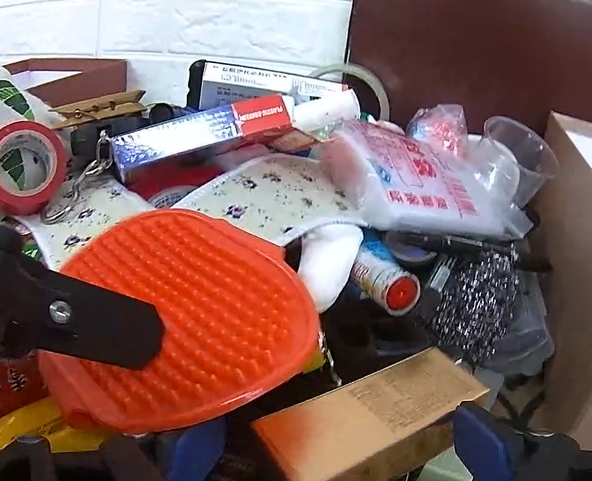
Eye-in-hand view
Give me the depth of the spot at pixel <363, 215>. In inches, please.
9.8 in.
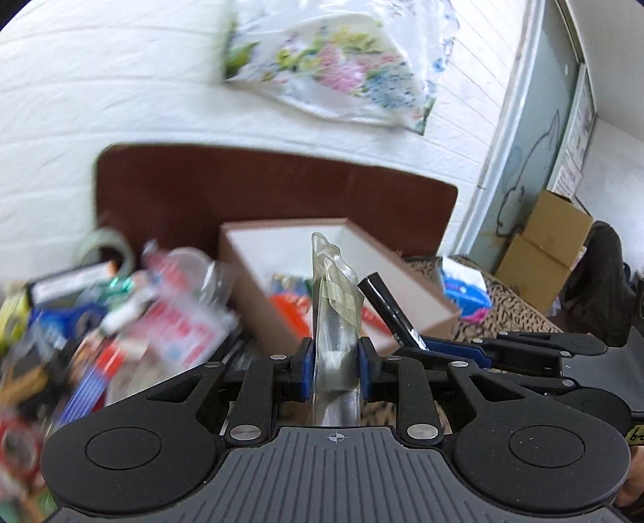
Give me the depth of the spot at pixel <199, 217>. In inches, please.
17.1 in.
